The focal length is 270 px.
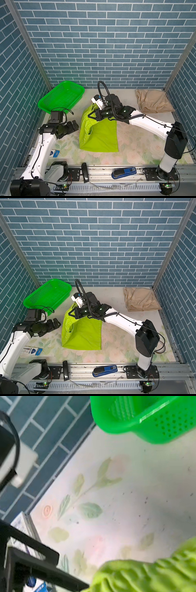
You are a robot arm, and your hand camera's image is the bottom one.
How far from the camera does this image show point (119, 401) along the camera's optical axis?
17.09 inches

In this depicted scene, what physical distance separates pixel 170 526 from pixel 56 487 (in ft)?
0.81

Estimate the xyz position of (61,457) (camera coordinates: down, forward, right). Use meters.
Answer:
(-0.071, 0.595, -0.081)

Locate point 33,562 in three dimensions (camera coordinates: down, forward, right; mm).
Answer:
(43, 175, -43)

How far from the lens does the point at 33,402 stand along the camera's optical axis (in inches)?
19.99

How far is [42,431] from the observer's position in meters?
0.54

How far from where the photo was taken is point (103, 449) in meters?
0.50

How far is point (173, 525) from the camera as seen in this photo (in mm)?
361

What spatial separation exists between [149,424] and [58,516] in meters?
0.23

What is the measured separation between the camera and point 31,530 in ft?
1.69

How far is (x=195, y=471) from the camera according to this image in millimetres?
376

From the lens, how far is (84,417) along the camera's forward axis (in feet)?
1.90

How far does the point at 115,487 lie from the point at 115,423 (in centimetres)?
11.5

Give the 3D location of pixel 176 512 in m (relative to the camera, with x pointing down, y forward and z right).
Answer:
(0.024, 0.366, 0.096)

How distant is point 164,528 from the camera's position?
0.37m
